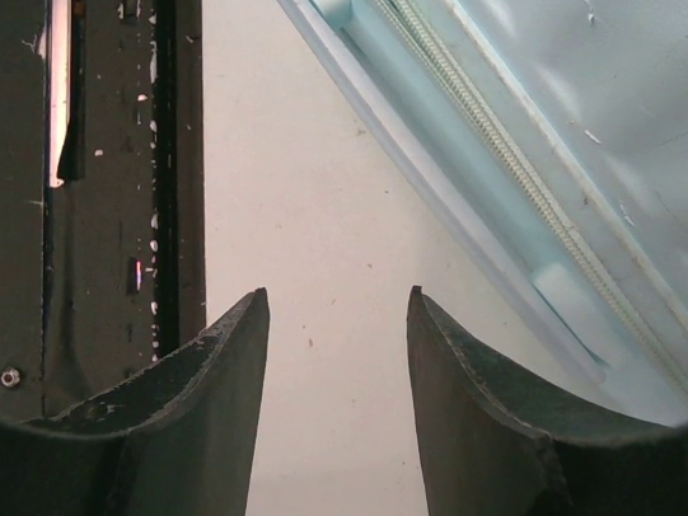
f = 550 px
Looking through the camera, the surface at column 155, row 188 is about 30.2 centimeters away.
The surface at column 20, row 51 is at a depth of 30.2 centimeters.
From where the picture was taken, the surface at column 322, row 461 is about 29.3 centimeters away.
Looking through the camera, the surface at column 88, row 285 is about 29.5 centimeters away.
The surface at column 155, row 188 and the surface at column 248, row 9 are 11.6 centimeters apart.
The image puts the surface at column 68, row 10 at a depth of 30.6 centimeters.
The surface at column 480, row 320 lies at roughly 29.9 centimeters from the camera.
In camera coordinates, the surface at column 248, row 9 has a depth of 31.0 centimeters.
